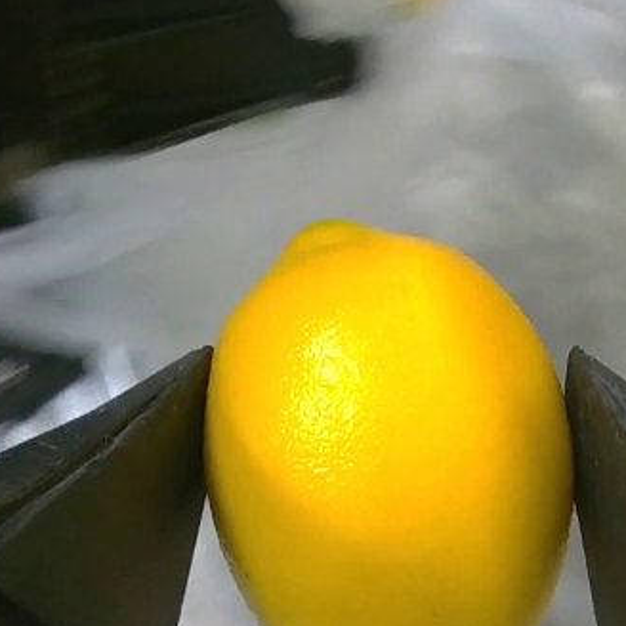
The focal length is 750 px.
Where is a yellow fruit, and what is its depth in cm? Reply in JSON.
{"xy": [392, 451], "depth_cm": 10.9}
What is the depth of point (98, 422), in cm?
10.5
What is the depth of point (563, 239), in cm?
26.9
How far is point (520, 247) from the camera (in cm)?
27.4
